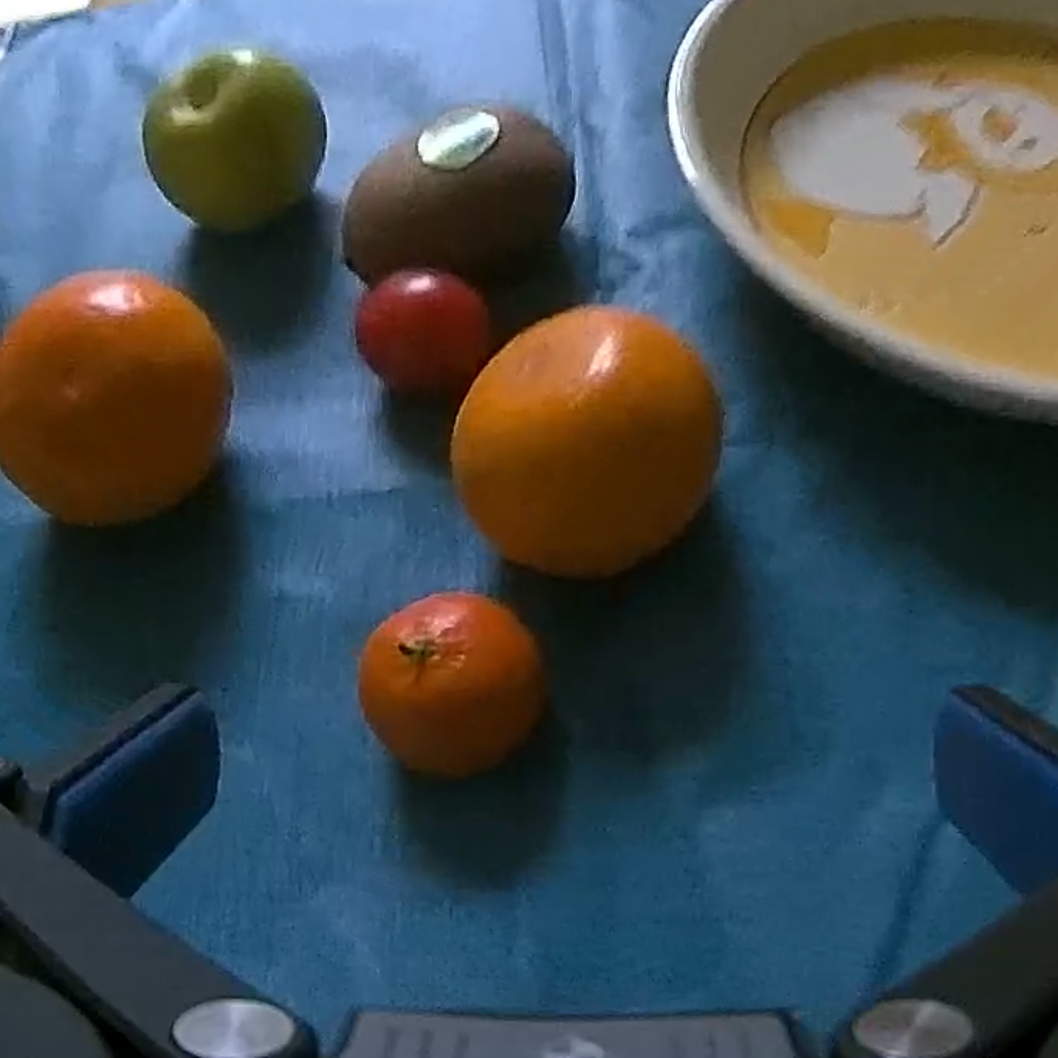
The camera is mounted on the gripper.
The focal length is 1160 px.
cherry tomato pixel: 423,332
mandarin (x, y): 454,683
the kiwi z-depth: 29.0 cm
